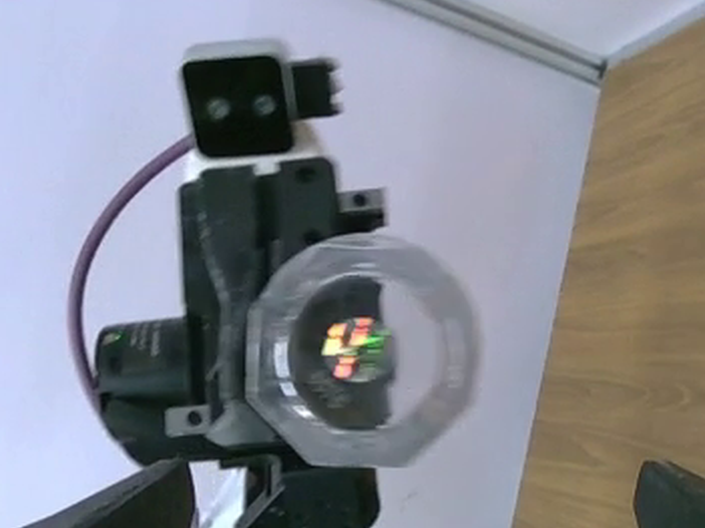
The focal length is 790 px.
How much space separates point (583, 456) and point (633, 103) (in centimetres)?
41.8

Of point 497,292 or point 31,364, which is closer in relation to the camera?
point 31,364

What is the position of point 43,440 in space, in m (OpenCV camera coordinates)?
(-0.328, 0.189, 0.848)

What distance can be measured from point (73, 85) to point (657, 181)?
0.639 metres

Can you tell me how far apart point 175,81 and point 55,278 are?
256 mm

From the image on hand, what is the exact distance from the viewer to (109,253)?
886 mm

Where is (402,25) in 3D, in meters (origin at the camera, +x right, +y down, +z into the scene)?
(0.064, -0.294, 0.996)

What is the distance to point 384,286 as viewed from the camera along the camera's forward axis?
0.154m

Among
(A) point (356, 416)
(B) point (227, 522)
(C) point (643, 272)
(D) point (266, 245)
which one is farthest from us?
(C) point (643, 272)

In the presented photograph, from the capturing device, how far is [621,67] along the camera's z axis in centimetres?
97.1

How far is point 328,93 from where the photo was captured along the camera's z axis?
322mm

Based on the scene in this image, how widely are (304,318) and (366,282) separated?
0.014 meters

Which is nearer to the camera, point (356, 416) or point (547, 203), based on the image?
point (356, 416)

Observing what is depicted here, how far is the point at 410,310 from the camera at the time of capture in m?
0.153

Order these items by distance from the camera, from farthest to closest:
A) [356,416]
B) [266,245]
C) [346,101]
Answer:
1. [346,101]
2. [266,245]
3. [356,416]

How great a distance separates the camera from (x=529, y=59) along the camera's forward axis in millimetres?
1033

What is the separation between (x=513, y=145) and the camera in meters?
1.020

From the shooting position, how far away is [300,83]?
0.320m

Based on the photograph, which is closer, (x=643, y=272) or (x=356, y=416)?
(x=356, y=416)

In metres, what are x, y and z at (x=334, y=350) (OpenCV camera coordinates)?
(-0.003, 0.017, 0.156)

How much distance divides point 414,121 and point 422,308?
2.816 feet

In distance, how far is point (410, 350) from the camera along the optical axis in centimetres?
15.4

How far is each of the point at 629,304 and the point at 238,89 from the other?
61.2 centimetres
